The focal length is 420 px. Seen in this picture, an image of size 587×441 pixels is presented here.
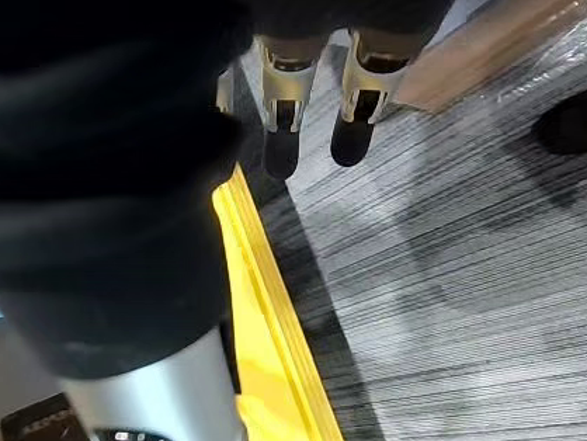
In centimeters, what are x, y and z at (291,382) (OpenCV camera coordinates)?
(-0.4, 23.4, 59.9)

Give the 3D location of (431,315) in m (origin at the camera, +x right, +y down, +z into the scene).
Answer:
(0.209, 0.146, 0.664)

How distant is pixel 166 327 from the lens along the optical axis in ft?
0.236

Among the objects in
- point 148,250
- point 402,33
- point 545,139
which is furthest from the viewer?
point 545,139

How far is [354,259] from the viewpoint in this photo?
2.379 ft

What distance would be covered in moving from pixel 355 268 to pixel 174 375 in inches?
26.17

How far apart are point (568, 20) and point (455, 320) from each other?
400mm

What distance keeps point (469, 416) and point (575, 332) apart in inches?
7.73

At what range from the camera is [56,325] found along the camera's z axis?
6.6 centimetres

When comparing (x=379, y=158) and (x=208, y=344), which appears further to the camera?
(x=379, y=158)

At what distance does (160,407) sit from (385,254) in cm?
64.0

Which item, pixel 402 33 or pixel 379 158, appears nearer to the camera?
pixel 402 33

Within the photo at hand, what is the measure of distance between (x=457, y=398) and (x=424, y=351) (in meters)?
0.079

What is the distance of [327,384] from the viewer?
2.579ft

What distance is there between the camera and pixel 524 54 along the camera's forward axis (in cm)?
55.3

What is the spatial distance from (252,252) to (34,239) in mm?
579

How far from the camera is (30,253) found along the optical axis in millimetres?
56

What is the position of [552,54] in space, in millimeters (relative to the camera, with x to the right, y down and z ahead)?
(304, -196, 544)

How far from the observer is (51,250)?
0.187 feet

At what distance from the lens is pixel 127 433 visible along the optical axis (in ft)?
0.246

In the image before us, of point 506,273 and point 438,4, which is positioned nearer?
point 438,4

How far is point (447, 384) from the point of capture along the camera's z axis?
66.3cm

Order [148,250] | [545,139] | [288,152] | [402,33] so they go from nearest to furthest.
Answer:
[148,250] → [402,33] → [288,152] → [545,139]
